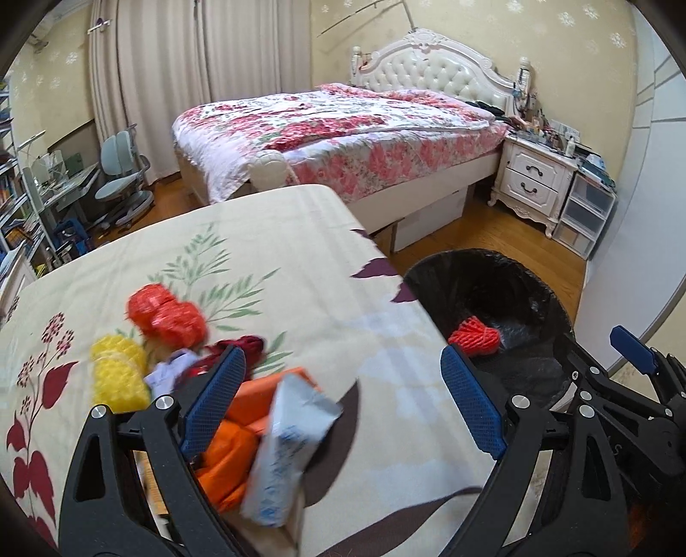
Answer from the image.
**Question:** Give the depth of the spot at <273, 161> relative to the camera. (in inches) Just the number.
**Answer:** 20.4

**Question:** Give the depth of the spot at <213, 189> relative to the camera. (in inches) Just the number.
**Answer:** 22.7

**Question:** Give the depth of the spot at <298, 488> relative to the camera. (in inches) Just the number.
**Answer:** 4.6

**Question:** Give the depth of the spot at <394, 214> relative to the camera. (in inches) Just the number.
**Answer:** 39.8

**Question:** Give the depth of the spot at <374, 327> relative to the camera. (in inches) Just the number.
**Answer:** 8.1

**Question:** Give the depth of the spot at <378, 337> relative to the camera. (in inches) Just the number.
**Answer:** 7.9

